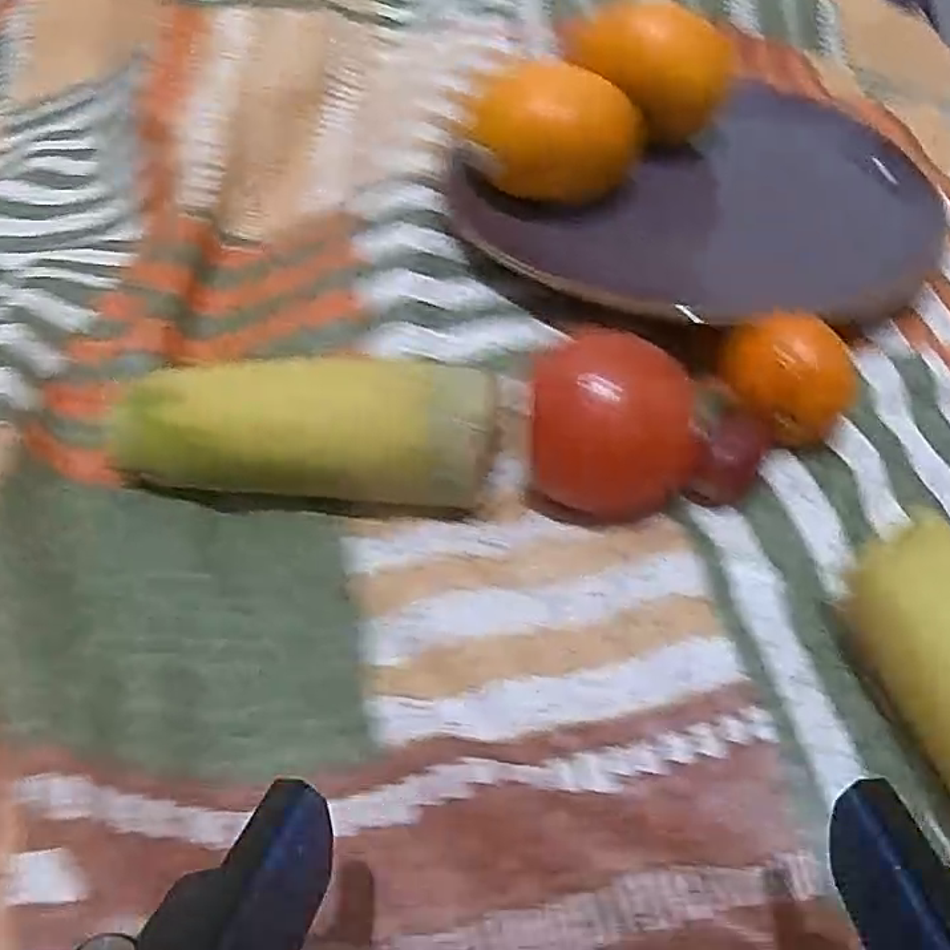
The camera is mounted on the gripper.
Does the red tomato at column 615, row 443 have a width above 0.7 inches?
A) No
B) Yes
B)

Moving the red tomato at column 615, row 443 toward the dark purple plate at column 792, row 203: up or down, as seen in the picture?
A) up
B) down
A)

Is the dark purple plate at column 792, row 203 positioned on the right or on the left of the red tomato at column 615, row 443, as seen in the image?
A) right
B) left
A)

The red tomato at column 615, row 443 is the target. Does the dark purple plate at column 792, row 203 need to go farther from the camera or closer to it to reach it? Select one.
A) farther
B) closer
B)

